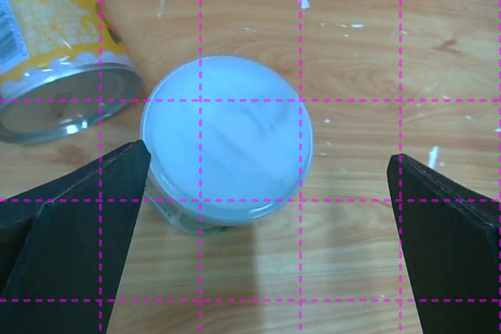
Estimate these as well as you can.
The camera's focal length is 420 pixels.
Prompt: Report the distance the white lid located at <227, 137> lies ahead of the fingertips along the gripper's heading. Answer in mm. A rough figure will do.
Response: 13 millimeters

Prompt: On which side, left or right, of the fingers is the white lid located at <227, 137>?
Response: left

